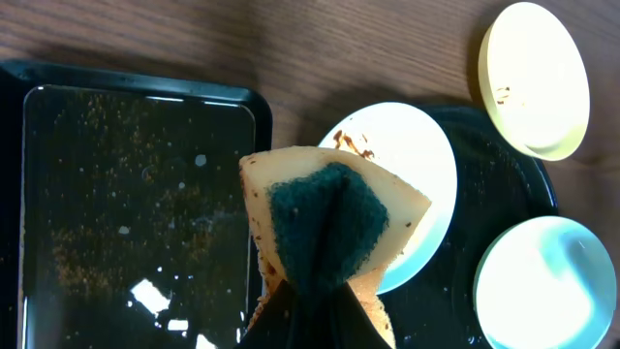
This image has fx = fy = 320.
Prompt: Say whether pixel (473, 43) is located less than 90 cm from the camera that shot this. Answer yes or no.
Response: Yes.

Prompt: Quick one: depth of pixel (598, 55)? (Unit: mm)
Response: Maybe 440 mm.

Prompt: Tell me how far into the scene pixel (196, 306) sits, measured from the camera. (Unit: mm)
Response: Roughly 280 mm from the viewpoint.

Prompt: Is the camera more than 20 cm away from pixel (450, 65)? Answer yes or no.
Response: Yes.

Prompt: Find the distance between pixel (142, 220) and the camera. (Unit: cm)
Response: Pixel (142, 220) sits about 26.3 cm away.

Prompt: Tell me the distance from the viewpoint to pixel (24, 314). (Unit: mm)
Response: The camera is 240 mm from pixel (24, 314).

